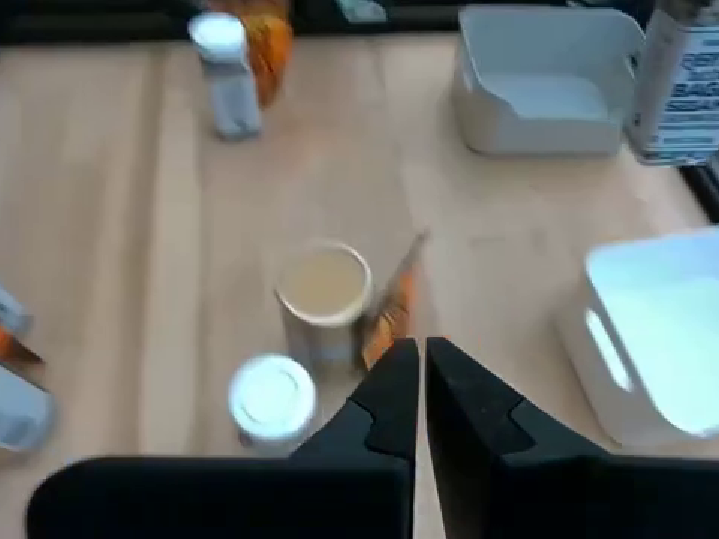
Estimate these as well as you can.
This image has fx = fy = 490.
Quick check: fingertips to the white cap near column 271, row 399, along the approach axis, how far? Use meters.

0.122 m

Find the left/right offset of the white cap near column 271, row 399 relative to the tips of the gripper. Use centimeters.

6.5 cm to the left

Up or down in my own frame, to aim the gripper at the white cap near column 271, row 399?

down

